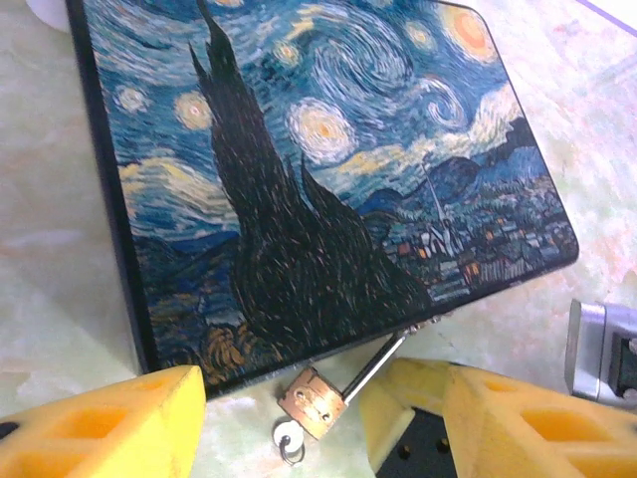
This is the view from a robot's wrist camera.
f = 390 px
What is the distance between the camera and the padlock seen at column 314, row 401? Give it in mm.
About 212mm.
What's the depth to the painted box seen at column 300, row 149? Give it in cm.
About 16.5cm.
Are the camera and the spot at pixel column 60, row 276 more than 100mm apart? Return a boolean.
True
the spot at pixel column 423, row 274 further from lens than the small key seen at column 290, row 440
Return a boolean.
False
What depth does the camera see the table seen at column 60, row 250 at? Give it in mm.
About 187mm.
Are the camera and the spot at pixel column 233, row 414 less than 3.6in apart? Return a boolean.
False
